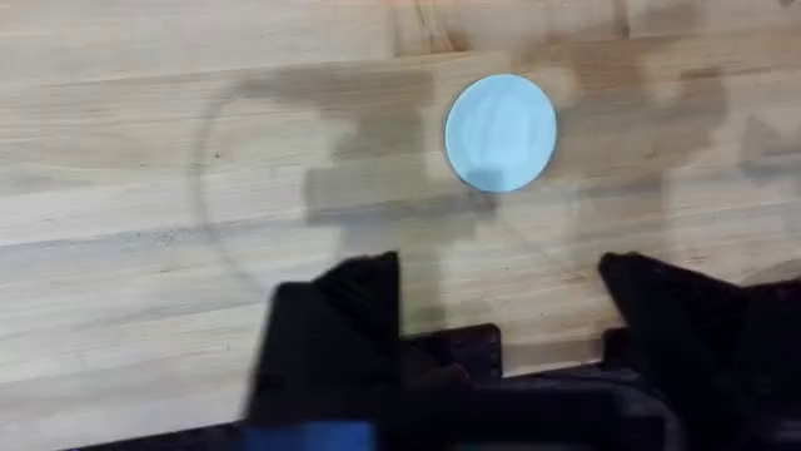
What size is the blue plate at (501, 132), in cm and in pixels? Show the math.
Actual span ≈ 11.5 cm
Opposite edges: (499, 74), (499, 192)
Span in pixels = 192 - 74 = 118 px
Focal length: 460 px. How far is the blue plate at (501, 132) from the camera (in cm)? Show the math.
Distance from the camera = focal length * actual span / span in pixels = 460 * 11.5 / 118 = 44.8 cm
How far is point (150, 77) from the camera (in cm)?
41.0
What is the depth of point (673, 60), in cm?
46.8
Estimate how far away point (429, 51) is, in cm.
43.5
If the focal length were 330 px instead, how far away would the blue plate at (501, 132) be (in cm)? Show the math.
Distance from the camera = focal length * actual span / span in pixels = 330 * 11.5 / 118 = 32.2 cm
